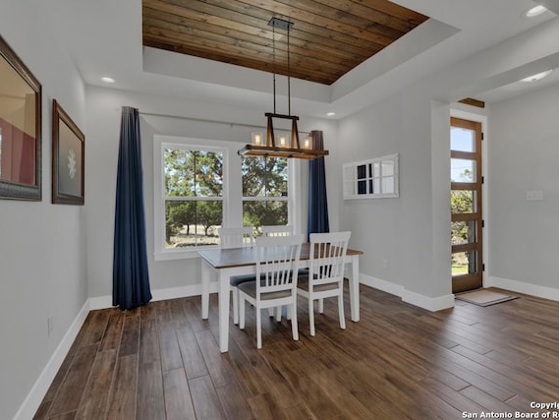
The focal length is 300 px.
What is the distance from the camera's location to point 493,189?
14.3ft

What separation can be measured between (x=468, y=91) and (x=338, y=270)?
2303 mm

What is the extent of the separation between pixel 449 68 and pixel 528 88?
1531 millimetres

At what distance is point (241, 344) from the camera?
2674 millimetres

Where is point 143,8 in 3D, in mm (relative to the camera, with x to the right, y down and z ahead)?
(-1187, -1765, 2647)

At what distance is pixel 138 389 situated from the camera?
204 centimetres

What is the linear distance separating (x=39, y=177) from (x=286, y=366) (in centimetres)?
217

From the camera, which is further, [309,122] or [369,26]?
[309,122]

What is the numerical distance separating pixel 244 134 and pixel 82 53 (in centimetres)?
209

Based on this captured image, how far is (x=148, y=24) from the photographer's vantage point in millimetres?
2883

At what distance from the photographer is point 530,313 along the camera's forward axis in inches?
129

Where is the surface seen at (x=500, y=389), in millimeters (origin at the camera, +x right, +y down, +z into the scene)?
(1451, 1173, 1969)

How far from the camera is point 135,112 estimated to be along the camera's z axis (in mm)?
3679

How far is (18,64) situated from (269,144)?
6.23 feet

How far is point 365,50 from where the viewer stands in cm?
346

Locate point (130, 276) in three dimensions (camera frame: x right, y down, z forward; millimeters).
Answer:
(-1767, 791, 3578)

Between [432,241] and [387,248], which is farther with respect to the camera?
[387,248]

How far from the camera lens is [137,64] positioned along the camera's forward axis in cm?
309

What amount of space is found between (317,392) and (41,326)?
1865 mm

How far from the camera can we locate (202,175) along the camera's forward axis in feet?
13.9

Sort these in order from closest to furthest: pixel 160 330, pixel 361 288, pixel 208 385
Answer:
pixel 208 385 → pixel 160 330 → pixel 361 288

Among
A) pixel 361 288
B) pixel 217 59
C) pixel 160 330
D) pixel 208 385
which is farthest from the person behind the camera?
pixel 361 288

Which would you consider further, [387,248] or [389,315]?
[387,248]
